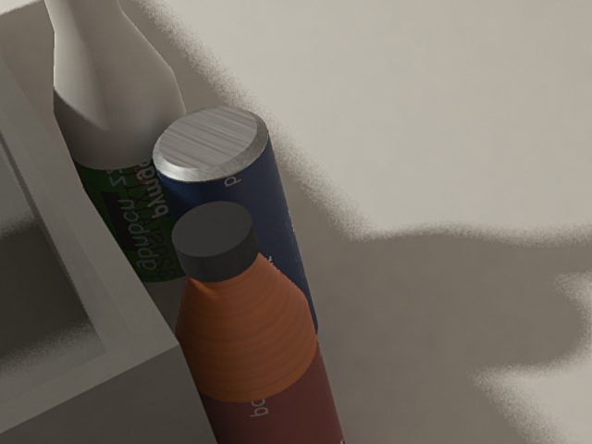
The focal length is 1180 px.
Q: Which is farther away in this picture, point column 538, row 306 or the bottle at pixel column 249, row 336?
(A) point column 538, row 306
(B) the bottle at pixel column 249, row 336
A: A
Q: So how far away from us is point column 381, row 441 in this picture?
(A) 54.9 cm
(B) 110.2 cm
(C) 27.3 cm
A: A
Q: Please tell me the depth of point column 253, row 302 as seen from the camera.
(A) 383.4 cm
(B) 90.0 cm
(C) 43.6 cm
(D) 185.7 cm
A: C
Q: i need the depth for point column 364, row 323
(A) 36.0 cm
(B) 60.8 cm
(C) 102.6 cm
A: B
